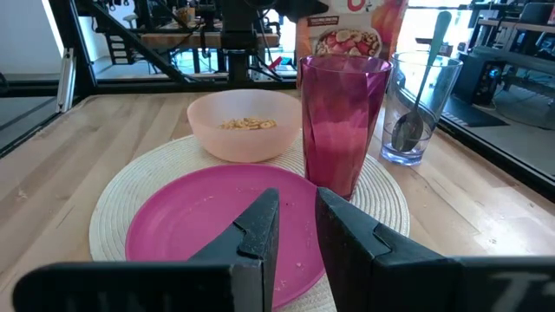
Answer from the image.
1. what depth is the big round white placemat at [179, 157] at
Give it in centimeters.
43.1 centimeters
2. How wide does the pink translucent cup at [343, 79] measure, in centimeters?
7.5 centimeters
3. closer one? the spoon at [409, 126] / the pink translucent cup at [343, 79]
the pink translucent cup
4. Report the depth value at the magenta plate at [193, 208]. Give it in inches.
12.5 inches
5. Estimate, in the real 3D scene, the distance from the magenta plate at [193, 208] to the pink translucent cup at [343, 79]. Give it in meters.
0.211 meters
